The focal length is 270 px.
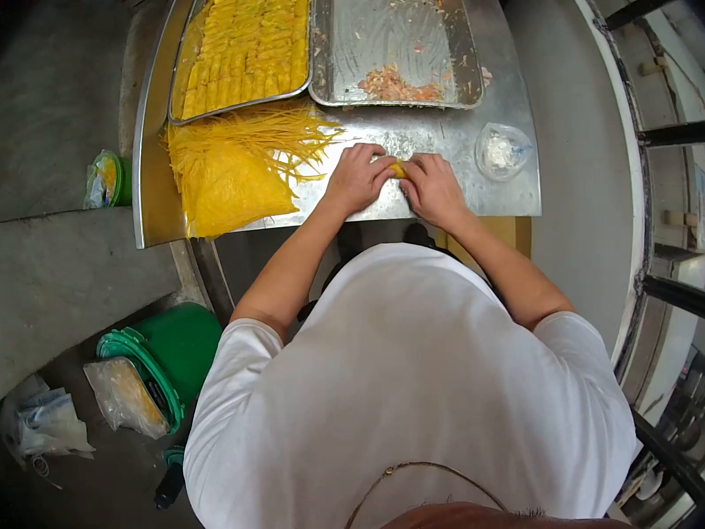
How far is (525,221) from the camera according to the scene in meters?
1.175

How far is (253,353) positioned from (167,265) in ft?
3.653

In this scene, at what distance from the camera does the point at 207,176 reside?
0.500 metres

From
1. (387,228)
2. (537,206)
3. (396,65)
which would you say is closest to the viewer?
(396,65)

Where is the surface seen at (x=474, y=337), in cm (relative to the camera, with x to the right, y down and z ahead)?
(11.5, 6.9, 23.3)

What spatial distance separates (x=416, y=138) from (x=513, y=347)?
0.444m

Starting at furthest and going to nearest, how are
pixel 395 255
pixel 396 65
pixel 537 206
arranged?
1. pixel 537 206
2. pixel 396 65
3. pixel 395 255

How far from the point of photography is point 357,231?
1.378 meters

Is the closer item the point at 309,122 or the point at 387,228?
the point at 309,122

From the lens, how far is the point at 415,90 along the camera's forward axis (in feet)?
1.516

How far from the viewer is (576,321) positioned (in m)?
0.268

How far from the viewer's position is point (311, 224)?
0.456m

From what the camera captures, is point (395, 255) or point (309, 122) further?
point (309, 122)

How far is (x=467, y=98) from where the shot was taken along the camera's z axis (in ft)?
1.429

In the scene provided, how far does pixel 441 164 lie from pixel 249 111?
405 millimetres

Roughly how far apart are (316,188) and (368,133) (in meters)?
0.155

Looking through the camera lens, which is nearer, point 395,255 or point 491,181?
point 395,255

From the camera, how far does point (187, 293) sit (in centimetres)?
117.0

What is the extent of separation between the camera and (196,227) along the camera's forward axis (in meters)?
0.541

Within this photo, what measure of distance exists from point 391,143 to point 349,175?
12.7 cm

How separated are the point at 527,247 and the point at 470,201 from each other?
3.097 ft

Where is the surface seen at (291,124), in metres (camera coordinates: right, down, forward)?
(-0.125, -0.283, 0.488)

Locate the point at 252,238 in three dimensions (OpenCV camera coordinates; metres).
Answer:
(-0.619, -0.161, 1.590)
